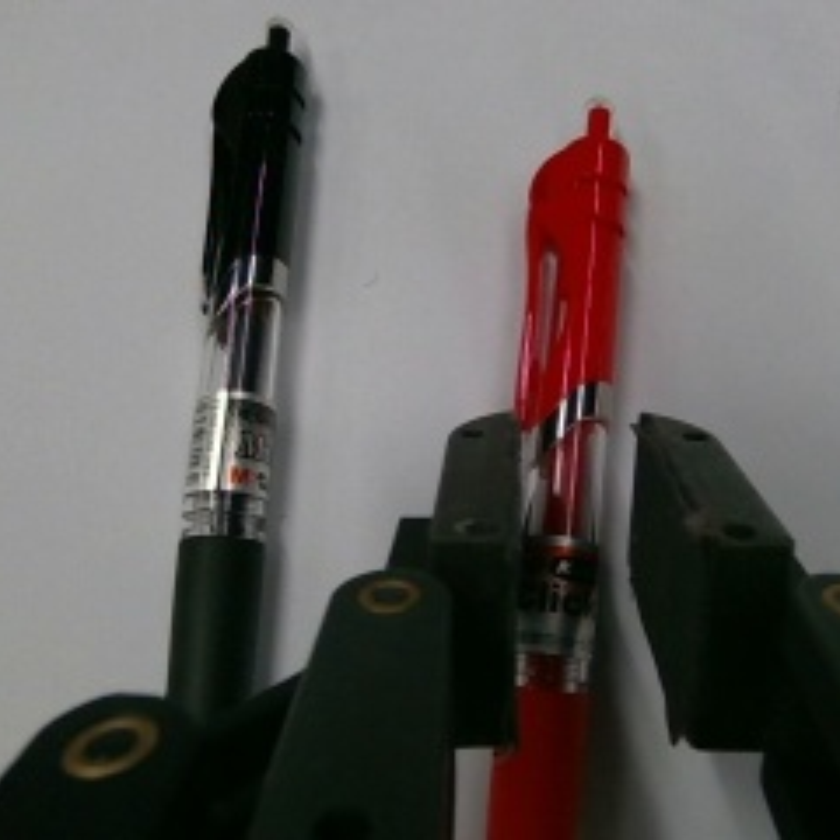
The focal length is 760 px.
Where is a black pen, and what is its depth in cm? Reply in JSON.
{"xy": [260, 96], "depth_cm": 13.2}
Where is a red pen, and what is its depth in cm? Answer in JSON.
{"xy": [579, 183], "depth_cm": 12.2}
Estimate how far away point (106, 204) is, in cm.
13.8
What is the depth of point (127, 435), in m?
0.122
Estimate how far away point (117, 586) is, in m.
0.114
